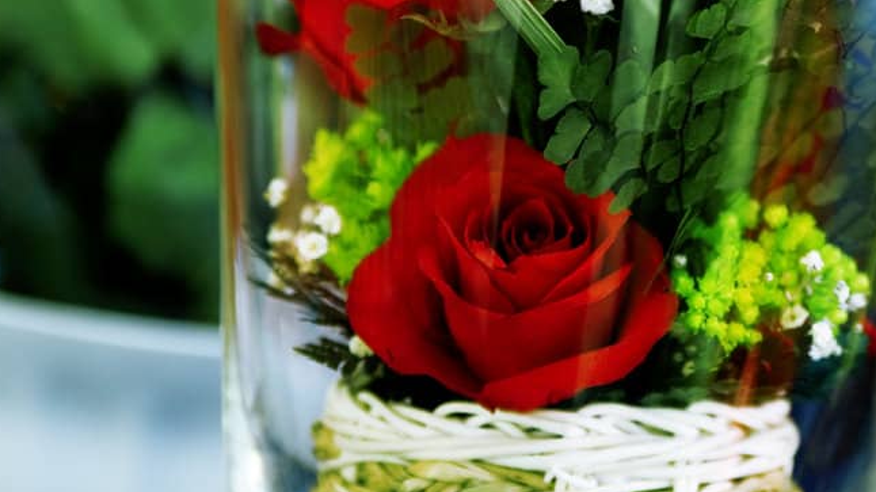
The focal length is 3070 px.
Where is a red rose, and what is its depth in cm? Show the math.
Position in the image: (507, 281)
Endpoints: (369, 255), (673, 316)
Span in pixels = √((673 − 369)² + (316 − 255)²) = 310 px
Actual span ≈ 4.2 cm
Distance = focal length × actual span / span in pixels = 3070 × 4.2 / 310 = 41.6 cm
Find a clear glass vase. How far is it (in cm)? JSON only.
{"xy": [629, 10], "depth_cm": 41.0}
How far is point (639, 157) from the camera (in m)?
0.411
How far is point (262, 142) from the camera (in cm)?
44.1
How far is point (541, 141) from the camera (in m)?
0.412
